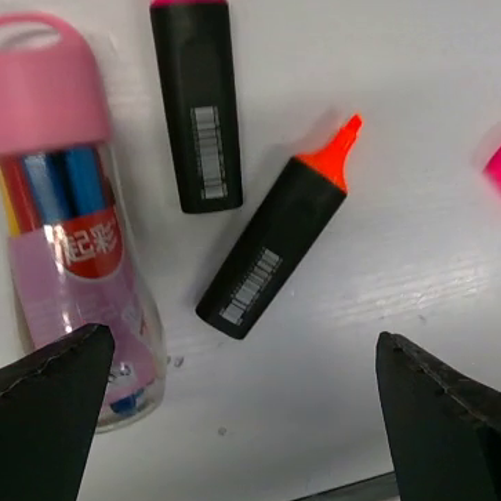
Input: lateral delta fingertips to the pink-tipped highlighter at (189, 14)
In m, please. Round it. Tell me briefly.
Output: Best guess: 0.02 meters left.
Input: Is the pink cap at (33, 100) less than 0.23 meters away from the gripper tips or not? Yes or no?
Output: yes
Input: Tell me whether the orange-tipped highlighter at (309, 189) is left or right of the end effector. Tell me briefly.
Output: Hmm, right.
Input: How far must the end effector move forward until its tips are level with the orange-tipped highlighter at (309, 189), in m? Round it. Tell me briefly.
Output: 0.08 meters from the fingertips.
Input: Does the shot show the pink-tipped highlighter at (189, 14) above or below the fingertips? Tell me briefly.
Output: In the shot, the pink-tipped highlighter at (189, 14) is above the fingertips.
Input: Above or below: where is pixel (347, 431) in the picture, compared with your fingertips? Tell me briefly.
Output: Pixel (347, 431) appears below the fingertips in the picture.
